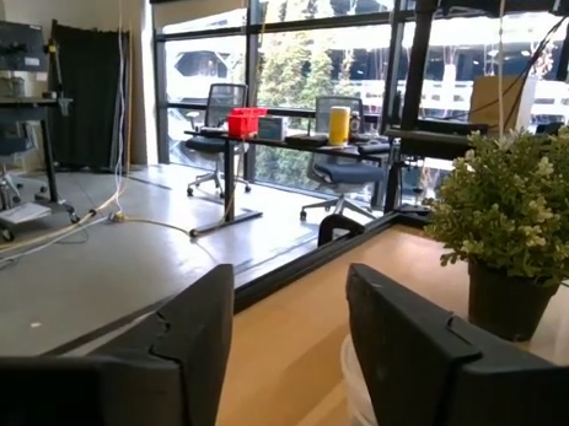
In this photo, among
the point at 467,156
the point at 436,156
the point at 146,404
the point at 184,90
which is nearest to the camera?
the point at 146,404

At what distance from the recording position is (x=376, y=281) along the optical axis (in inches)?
3.71

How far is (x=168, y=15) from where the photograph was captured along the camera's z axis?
4405 mm

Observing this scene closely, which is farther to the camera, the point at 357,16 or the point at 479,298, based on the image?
the point at 357,16

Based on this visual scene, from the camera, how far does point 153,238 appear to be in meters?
2.836

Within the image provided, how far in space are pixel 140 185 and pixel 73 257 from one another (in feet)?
6.063

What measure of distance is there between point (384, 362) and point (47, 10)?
5052 millimetres

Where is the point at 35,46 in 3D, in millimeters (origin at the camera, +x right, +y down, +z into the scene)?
(-1704, -1142, 2583)

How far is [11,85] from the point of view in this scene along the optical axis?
260.9 centimetres

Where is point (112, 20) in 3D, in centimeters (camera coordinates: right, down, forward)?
(-191.8, -214.9, 428.3)

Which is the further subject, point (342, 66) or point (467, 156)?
point (342, 66)

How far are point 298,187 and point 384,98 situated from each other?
1155 mm

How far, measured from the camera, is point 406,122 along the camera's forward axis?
1.167 meters

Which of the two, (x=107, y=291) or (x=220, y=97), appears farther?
(x=220, y=97)

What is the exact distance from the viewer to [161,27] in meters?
4.506

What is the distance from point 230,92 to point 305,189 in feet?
4.028

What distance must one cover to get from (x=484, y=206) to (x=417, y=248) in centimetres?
29.5

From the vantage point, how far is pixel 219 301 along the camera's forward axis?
0.082 metres

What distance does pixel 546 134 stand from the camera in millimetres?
402

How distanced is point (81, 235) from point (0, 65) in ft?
4.113

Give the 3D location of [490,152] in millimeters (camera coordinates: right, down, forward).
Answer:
(209, -61, 417)

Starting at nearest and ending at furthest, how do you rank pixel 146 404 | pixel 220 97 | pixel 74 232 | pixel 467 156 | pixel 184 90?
pixel 146 404
pixel 467 156
pixel 74 232
pixel 220 97
pixel 184 90

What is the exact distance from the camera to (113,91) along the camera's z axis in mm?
4169
